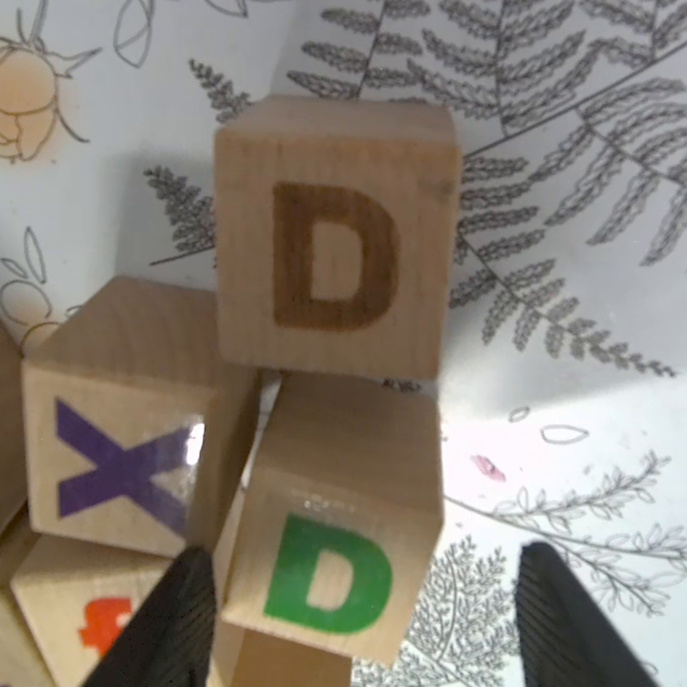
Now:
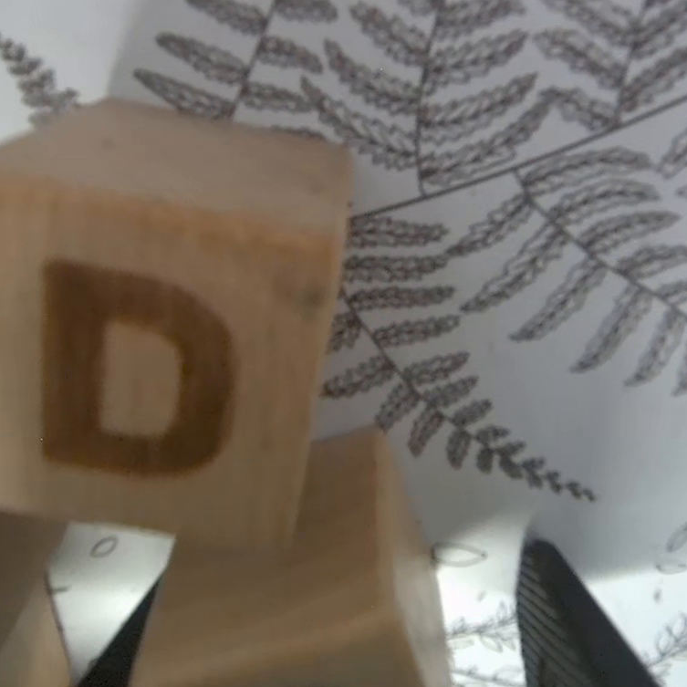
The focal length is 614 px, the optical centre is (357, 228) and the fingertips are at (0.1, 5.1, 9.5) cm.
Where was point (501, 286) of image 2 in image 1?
[575, 201]
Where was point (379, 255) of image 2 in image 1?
[477, 187]
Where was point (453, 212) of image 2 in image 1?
[531, 146]
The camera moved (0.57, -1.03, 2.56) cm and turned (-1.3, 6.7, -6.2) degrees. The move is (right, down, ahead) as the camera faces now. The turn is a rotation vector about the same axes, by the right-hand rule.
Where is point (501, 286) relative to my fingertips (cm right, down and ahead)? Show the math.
Match in image 1: (575, 201)
Lens distortion: small, but non-square pixels can throw off triangulation
Estimated depth ≈ 8.0 cm
Right of the camera = (x - centre x) * depth / focal length = (501 - 357) * 8.0 / 614 = 1.9 cm
Down from the camera = (y - centre y) * depth / focal length = (286 - 228) * 8.0 / 614 = 0.8 cm
Offset = (right, down, depth) - fingertips = (1.9, 0.8, 8.0) - (0.1, 5.1, 9.5) = (1.8, -4.3, -1.5) cm
Between the fingers? no
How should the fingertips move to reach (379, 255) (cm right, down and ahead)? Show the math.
Match in image 1: (477, 187)
Lens distortion: small, but non-square pixels can throw off triangulation
Estimated depth ≈ 7.9 cm
Right of the camera = (x - centre x) * depth / focal length = (379 - 357) * 7.9 / 614 = 0.3 cm
Down from the camera = (y - centre y) * depth / focal length = (255 - 228) * 7.9 / 614 = 0.3 cm
Offset = (right, down, depth) - fingertips = (0.3, 0.3, 7.9) - (0.1, 5.1, 9.5) = (0.2, -4.8, -1.6) cm
Between the fingers? no
